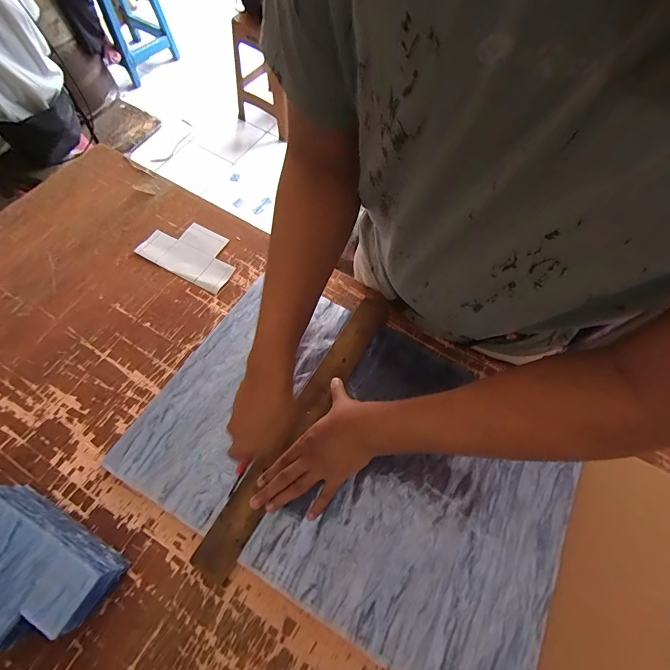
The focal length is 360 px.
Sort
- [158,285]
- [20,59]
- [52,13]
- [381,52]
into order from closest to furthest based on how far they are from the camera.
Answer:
[381,52] → [158,285] → [20,59] → [52,13]

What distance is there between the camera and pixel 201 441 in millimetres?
498

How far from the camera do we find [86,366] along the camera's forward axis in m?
0.542

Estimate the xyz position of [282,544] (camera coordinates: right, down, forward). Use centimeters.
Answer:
(-6.5, 26.0, 45.2)

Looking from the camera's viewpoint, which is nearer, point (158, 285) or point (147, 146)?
point (158, 285)

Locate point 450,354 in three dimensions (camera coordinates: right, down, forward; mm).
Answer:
(190, 33, 599)

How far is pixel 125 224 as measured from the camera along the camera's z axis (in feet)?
2.170

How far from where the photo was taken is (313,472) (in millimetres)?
455

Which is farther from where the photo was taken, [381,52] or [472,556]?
[472,556]

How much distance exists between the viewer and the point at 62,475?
1.567 feet

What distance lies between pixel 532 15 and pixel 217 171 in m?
2.077

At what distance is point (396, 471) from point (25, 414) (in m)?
0.523

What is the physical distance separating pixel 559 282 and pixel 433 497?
33.8cm

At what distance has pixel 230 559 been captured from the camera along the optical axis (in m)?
0.439

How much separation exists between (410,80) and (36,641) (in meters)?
0.638

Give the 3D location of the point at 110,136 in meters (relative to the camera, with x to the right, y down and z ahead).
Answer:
(-1.269, -1.127, 2.063)

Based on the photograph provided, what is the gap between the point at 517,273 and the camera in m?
0.278

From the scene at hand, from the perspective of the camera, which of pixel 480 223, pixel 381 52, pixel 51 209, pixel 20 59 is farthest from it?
pixel 20 59

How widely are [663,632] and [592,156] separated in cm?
59.2

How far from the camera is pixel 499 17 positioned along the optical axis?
0.163 m

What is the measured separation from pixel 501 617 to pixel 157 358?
0.564m

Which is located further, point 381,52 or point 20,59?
point 20,59

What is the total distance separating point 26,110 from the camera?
1050mm
